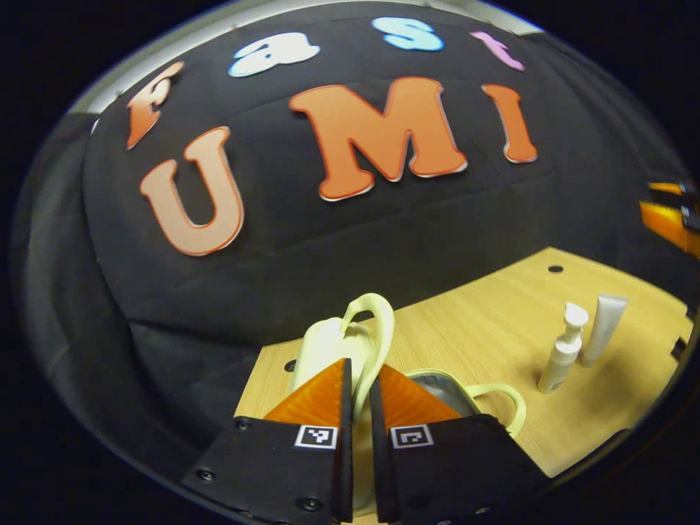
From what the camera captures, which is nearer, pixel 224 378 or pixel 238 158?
pixel 238 158

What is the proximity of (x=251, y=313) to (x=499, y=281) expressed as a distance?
725mm

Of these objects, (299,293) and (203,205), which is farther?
(299,293)

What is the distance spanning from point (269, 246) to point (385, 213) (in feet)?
0.942

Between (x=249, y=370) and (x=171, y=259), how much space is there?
0.448 meters

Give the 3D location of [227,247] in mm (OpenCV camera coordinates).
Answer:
(-298, -41, 503)

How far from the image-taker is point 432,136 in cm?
44.8

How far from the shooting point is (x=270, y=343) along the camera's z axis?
64.5cm

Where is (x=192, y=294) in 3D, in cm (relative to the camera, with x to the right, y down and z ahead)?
(-44.1, 9.9, 53.5)

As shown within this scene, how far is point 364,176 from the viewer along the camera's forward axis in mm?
478

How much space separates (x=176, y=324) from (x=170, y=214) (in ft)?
1.285

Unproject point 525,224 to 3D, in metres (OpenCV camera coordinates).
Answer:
(0.551, -0.137, 0.567)

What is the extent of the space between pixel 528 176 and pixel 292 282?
773 mm

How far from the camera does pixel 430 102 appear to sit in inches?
16.06

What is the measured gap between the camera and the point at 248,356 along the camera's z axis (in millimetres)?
637

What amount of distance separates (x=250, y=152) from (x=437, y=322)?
63.5 cm

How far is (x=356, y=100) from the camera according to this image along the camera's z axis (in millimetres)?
395

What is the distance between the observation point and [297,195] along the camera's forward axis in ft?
1.580

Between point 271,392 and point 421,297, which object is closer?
point 271,392

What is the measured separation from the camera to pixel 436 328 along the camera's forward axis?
512 mm

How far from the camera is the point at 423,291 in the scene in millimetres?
628
